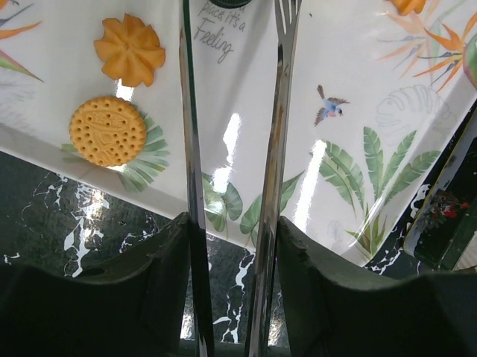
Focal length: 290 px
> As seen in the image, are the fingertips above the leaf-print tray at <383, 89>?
No
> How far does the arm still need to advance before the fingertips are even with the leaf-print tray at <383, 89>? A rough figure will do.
~13 centimeters
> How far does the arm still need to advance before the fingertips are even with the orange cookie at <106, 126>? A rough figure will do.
~7 centimeters
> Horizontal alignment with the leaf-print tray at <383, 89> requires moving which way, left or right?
Right
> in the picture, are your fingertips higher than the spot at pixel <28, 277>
Yes
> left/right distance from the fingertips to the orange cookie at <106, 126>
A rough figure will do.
Left 9 centimeters
